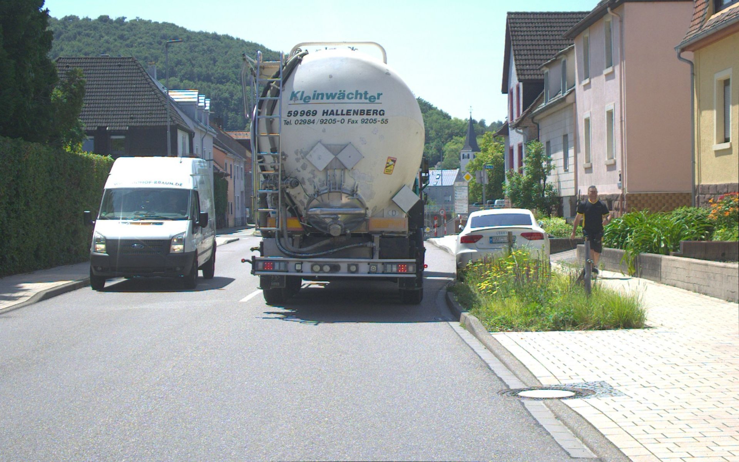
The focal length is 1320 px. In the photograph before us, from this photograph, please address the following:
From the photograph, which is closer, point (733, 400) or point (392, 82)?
point (733, 400)

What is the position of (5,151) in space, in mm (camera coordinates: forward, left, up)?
(25219, 6923, 1415)

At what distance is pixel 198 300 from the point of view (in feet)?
70.9

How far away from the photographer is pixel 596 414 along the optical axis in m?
9.42

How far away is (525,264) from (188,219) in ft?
24.7

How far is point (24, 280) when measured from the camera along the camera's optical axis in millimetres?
24679

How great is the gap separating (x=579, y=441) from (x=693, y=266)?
44.0 feet

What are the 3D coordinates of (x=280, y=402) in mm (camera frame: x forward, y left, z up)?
(10305, 675, -1367)

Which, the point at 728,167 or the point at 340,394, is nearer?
the point at 340,394

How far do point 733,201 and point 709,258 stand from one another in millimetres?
2561

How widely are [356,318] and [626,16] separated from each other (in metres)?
24.8

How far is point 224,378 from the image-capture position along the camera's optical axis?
11712mm

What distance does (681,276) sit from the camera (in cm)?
2214

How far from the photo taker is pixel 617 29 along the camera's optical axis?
41.8 meters

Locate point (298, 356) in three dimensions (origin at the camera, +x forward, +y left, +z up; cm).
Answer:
(1339, 69, -132)

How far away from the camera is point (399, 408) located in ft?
32.5

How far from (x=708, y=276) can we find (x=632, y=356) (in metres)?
8.13

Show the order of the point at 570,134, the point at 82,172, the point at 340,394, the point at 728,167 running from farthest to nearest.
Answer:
the point at 570,134
the point at 82,172
the point at 728,167
the point at 340,394

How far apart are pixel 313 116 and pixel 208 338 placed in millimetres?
4113

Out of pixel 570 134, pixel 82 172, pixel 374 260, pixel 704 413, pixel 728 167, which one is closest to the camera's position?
pixel 704 413

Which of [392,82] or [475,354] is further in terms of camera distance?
[392,82]

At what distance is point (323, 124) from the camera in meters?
18.0

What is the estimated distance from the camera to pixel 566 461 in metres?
7.87
